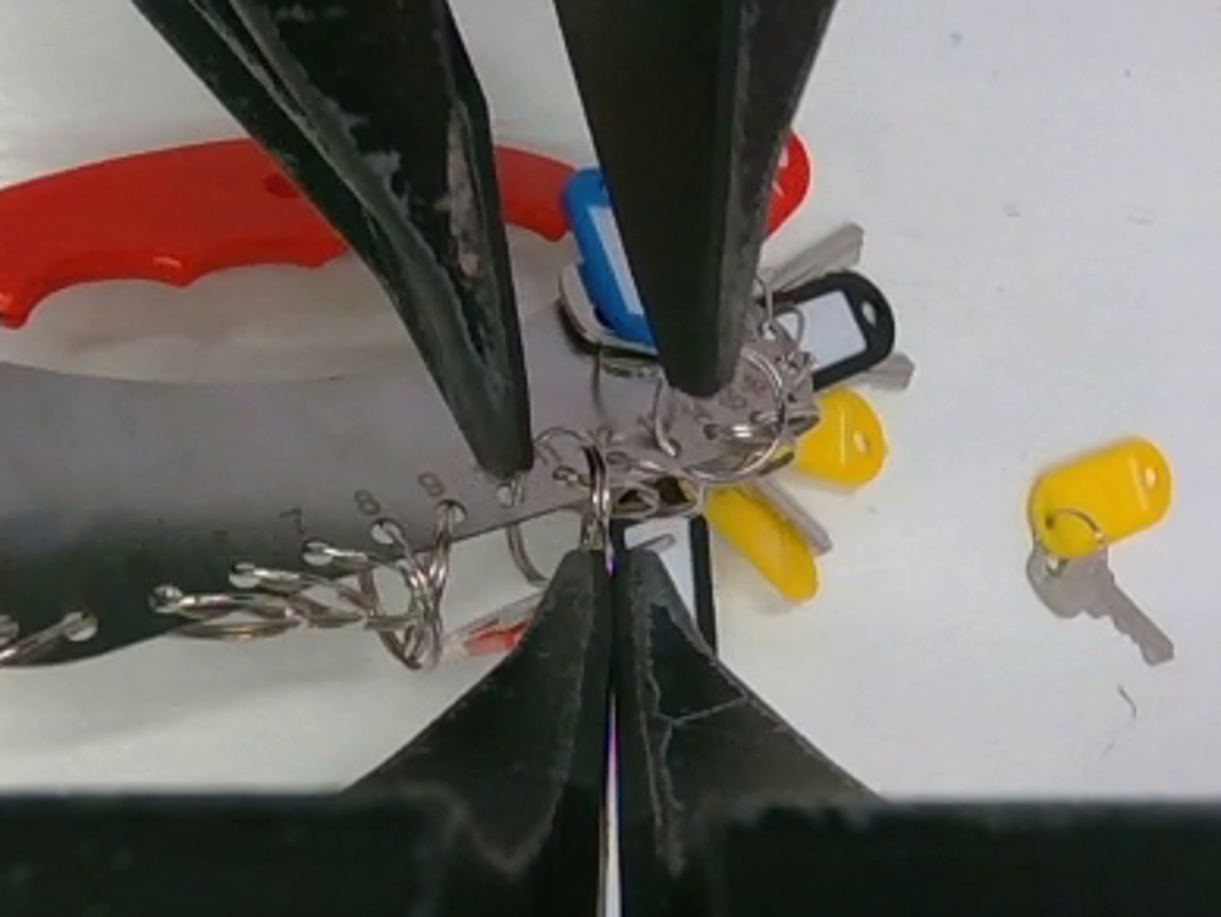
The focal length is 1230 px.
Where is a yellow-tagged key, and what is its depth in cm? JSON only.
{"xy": [1109, 494], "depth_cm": 29.7}
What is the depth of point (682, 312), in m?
0.149
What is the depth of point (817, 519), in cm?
26.4
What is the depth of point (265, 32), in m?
0.096
